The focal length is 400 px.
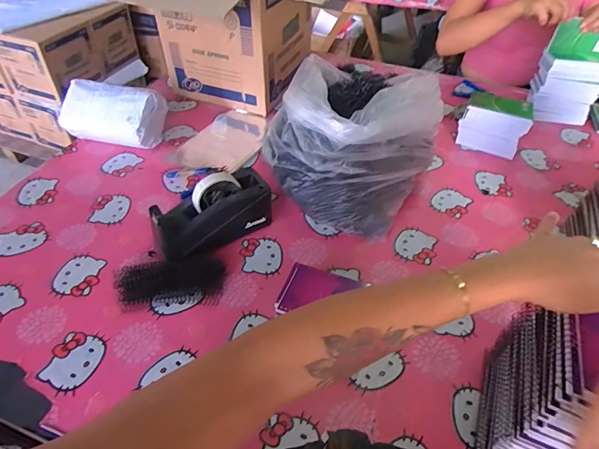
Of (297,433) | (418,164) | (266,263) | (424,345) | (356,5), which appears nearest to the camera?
(297,433)

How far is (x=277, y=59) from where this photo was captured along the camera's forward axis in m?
0.98

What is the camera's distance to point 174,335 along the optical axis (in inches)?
23.58

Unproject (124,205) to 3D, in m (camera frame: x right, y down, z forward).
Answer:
(-0.347, -0.039, 0.787)

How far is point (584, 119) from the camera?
103.6 cm

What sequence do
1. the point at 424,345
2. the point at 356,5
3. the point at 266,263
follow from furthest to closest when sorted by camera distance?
the point at 356,5
the point at 266,263
the point at 424,345

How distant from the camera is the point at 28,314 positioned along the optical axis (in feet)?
2.01

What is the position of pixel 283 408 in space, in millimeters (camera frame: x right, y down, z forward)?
(-21, 243, 523)

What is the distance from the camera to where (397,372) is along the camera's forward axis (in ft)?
1.84

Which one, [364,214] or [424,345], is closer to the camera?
[424,345]

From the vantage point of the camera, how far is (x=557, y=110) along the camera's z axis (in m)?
1.03

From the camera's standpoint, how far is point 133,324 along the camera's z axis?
598 mm

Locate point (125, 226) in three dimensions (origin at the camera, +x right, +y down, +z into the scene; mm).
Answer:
(-326, 3, 745)

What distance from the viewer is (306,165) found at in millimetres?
706

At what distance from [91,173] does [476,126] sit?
0.86 metres

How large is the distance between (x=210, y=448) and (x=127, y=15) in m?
2.56

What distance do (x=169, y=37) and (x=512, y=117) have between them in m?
0.83

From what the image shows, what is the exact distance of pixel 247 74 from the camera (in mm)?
993

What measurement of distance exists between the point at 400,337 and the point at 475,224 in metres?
0.52

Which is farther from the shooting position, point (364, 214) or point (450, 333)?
point (364, 214)

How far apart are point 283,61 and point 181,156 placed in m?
0.36

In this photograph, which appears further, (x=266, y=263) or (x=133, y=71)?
(x=133, y=71)

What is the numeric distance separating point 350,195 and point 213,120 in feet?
1.60
